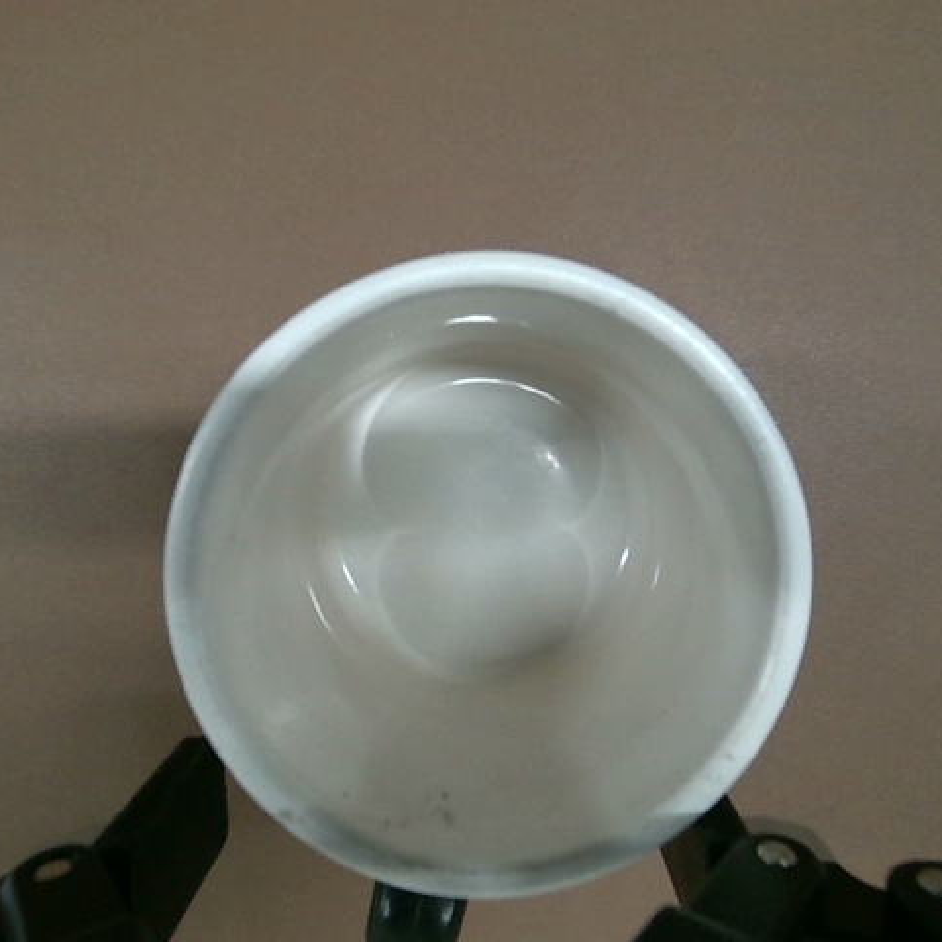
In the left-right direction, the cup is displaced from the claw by 1.2 centimetres right.
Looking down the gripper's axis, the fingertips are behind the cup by 3.0 centimetres.
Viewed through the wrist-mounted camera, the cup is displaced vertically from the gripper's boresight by 3.9 centimetres up.
